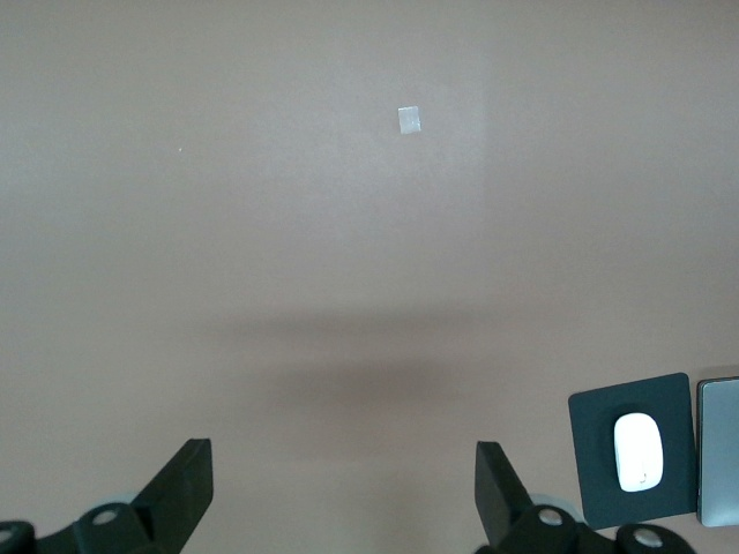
To set a sponge in the opposite half of the image from the phone, should the robot put it in the left or right half?
=> left
Would the white mouse mostly fit inside a crop of the image's left half?
=> no
